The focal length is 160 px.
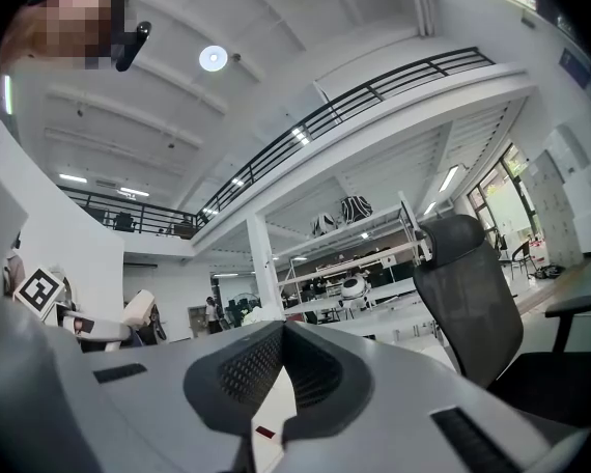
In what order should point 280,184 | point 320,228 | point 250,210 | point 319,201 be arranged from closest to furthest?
point 320,228
point 280,184
point 250,210
point 319,201

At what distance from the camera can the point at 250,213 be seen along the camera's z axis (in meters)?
2.543

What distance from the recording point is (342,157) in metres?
1.772

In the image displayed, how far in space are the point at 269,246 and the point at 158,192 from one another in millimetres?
6840

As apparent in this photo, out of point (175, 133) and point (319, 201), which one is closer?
point (319, 201)

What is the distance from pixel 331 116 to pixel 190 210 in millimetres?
7902

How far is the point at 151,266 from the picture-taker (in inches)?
130.25

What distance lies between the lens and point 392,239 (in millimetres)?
5330

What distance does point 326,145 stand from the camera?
6.040ft

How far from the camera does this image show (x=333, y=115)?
2.301 m

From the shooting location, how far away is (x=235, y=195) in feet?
10.831

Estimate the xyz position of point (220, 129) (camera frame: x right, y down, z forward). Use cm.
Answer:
(-226.3, -333.7, 397.6)

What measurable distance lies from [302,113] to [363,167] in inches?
141.77

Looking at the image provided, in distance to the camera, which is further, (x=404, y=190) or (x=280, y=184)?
(x=404, y=190)

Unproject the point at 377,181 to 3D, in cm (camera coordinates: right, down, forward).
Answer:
(158.2, -107.0, 274.0)

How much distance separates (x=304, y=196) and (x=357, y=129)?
4.735ft

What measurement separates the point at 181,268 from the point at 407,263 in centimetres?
573.2

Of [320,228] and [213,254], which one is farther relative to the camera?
[213,254]

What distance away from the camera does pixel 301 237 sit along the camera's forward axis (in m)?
4.600

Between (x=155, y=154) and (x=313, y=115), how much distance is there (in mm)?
5505

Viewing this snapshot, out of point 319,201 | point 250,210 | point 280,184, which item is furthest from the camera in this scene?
point 319,201

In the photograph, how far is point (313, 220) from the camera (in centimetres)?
215.5

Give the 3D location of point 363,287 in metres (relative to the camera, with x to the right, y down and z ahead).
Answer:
(0.794, 0.590, 1.682)
